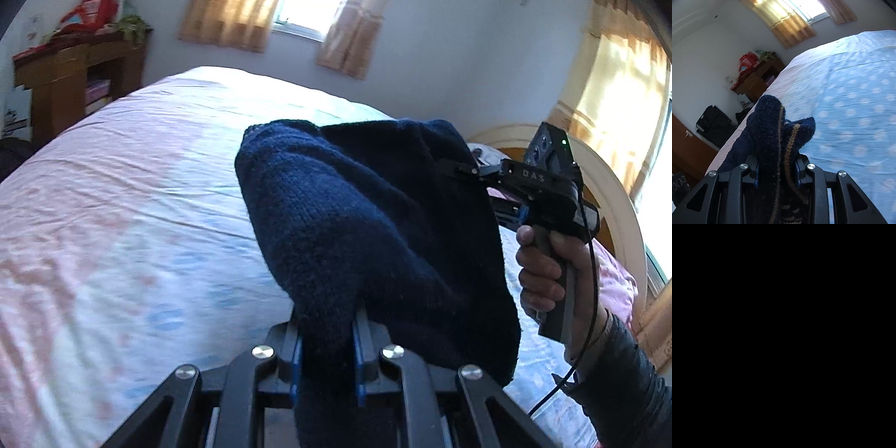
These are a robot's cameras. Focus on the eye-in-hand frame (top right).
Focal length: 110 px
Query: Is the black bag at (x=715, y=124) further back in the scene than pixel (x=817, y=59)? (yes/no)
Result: yes
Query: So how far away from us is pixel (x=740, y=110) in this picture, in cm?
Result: 214.0 cm
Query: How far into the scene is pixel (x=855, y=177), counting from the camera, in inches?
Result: 5.8 in
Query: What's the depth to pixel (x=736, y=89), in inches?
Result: 76.6 in
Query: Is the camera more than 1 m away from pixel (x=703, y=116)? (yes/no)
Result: yes
